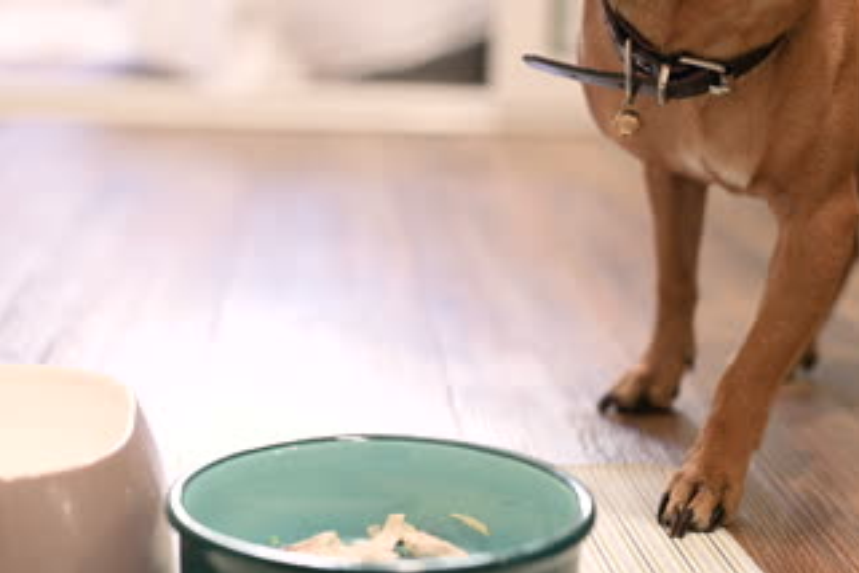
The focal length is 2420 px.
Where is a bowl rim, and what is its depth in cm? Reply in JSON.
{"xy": [386, 568], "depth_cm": 80.8}
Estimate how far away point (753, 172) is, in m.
1.005
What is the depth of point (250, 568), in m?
0.825
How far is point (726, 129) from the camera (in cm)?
100.2
